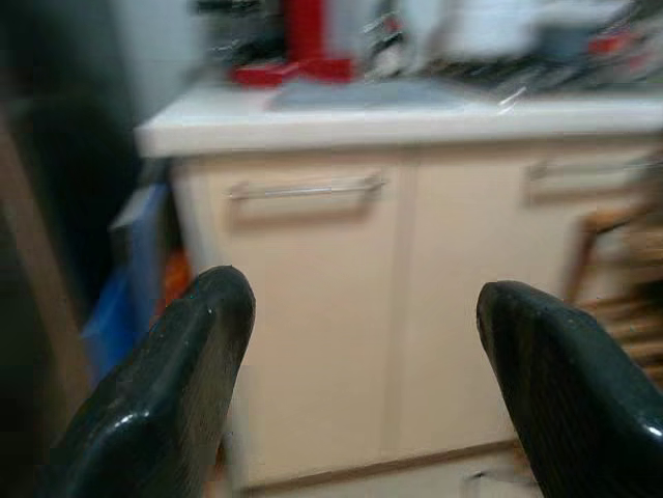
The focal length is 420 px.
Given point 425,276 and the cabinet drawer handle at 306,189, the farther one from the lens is point 425,276.
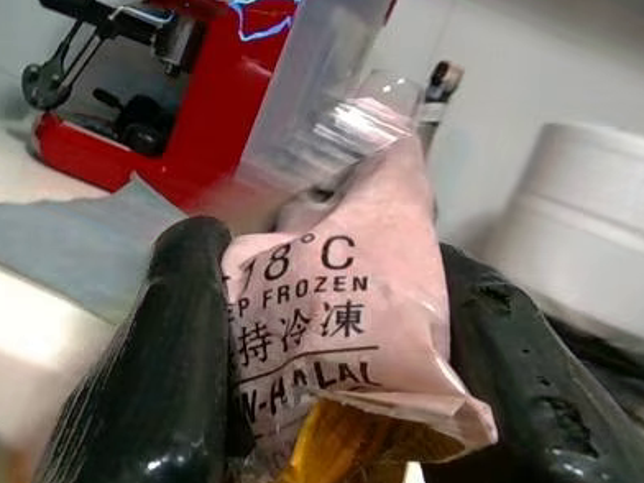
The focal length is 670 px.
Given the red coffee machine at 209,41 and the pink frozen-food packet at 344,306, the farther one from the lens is the red coffee machine.
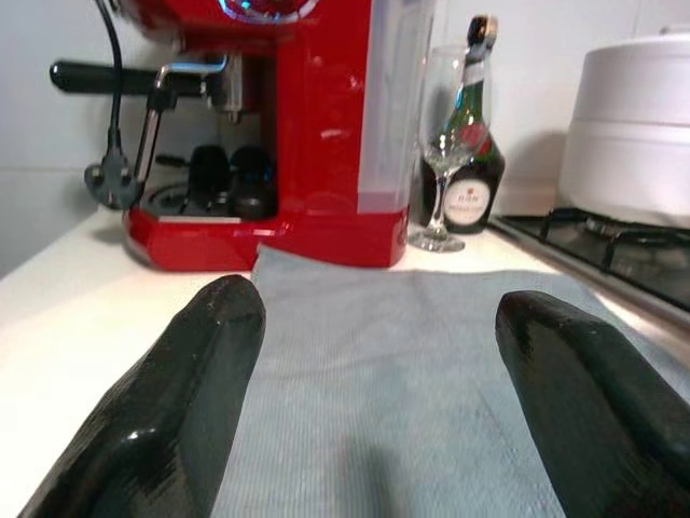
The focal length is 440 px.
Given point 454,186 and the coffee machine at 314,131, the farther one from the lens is point 454,186.
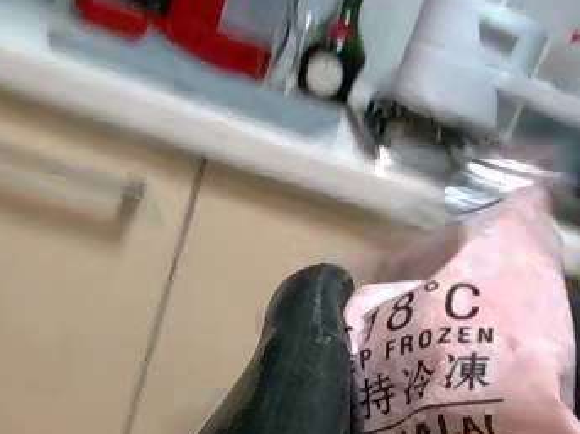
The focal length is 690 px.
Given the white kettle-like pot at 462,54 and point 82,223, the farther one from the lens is the white kettle-like pot at 462,54.
